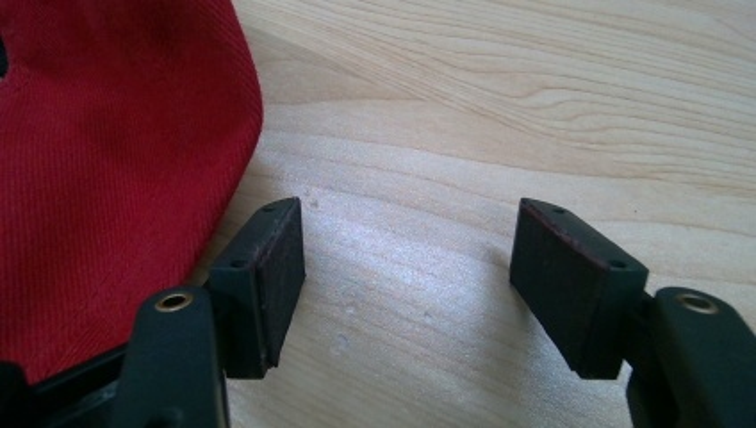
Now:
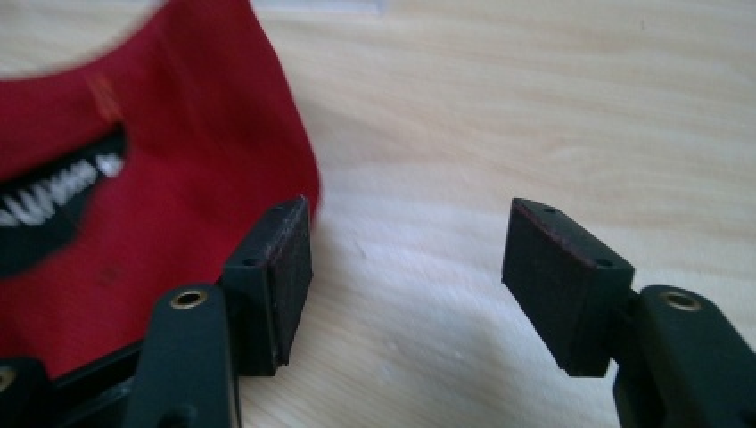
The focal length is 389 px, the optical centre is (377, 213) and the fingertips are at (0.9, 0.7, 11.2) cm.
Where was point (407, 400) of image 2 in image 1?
[366, 373]
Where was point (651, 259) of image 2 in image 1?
[639, 213]
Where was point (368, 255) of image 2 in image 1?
[321, 204]
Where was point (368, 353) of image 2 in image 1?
[318, 319]
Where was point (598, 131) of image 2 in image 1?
[581, 74]
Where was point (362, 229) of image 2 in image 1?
[314, 174]
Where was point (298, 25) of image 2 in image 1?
out of view
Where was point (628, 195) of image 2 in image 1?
[613, 143]
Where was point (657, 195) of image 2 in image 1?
[643, 145]
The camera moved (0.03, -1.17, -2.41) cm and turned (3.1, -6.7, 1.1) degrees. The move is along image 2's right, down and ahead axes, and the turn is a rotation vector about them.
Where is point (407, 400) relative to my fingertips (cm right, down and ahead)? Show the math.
In image 1: (366, 373)
Lens distortion: small
Corrected for the turn = (366, 373) rotated by (-3.1, 6.7, -1.1) degrees = (415, 399)
Shift in x = 415 - 407 = 8 px, too small to triangulate
Estimated depth: about 11.9 cm
Right of the camera = (x - centre x) * depth / focal length = (407 - 377) * 11.9 / 389 = 0.9 cm
Down from the camera = (y - centre y) * depth / focal length = (400 - 213) * 11.9 / 389 = 5.7 cm
Offset = (right, down, depth) - fingertips = (0.9, 5.7, 11.9) - (0.9, 0.7, 11.2) = (0.0, 5.0, 0.7) cm
Would the fingertips close on that exact spot? no
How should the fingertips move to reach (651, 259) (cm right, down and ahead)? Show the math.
In image 1: (639, 213)
Lens distortion: small
Corrected for the turn = (639, 213) rotated by (-3.1, 6.7, -1.1) degrees = (712, 229)
Shift in x = 712 - 651 = 61 px
Pixels from centre = 712 - 377 = 335 px
Depth = (focal length * move right - pixels from centre * move ahead) / shift = (389 * 0.03 - 335 * (-2.41)) / 61 = (11.67 - (-807.35)) / 61 = 819.02 / 61 = 13.4 cm
Right of the camera: about 9.6 cm
Down from the camera: about 1.6 cm
Offset = (right, down, depth) - fingertips = (9.6, 1.6, 13.4) - (0.9, 0.7, 11.2) = (8.7, 0.9, 2.2) cm
Would the fingertips close on that exact spot? no
